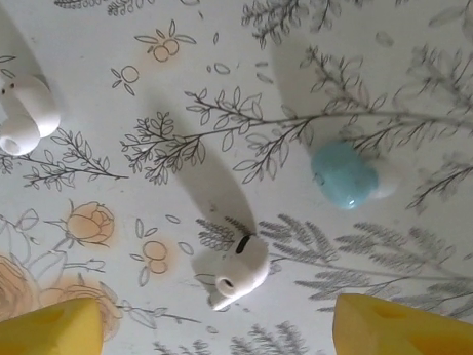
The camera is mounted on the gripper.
**If x runs from the photo's left edge rightward, is the loose white earbud at pixel x=237, y=272's x minus the teal earbud at pixel x=344, y=174's x positive?**
No.

**If the loose white earbud at pixel x=237, y=272 and the teal earbud at pixel x=344, y=174 got mixed up and traded places, where would the loose white earbud at pixel x=237, y=272 sit relative to the teal earbud at pixel x=344, y=174 afterward, left or right?**
Right.

